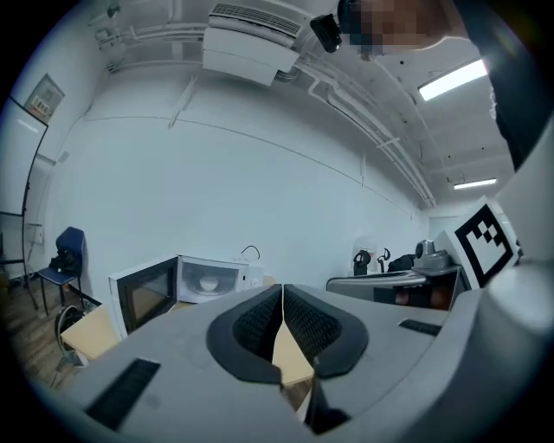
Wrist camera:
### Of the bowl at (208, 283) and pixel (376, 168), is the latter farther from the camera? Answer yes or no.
yes

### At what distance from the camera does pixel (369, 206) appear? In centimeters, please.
180.1 cm

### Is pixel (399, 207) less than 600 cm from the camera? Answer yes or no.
yes

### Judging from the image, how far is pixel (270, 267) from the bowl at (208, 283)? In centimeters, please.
68.5 cm

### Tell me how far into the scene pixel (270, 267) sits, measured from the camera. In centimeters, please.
117.9 cm

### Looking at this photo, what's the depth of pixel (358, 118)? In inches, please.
49.0 in

